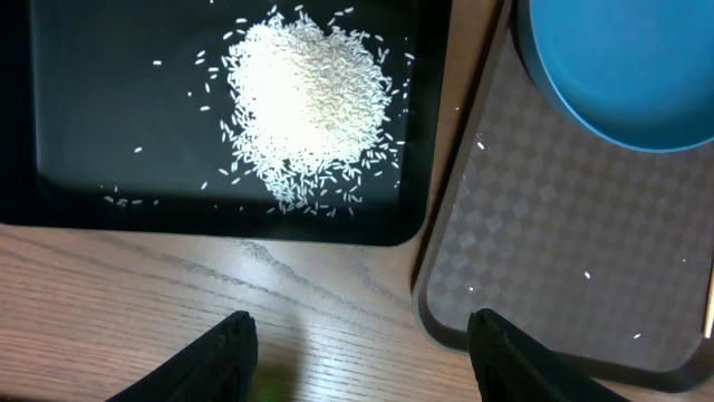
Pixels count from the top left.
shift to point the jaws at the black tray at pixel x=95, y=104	Left 17.5 centimeters, up 2.5 centimeters.
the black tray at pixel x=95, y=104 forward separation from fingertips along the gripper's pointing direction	17.2 centimeters.
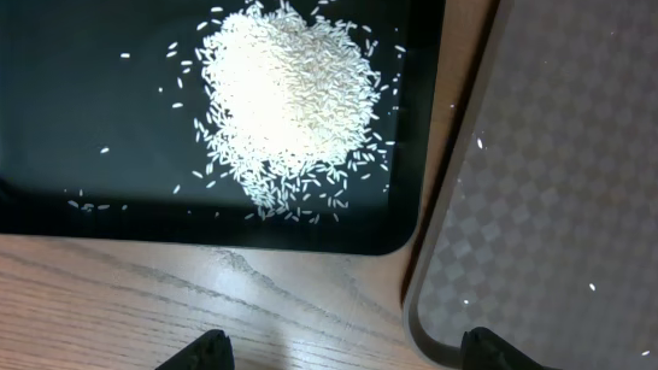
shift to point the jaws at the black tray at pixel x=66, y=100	Left 16.9 centimeters, up 2.9 centimeters.
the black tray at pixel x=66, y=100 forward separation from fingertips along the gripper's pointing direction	17.2 centimeters.
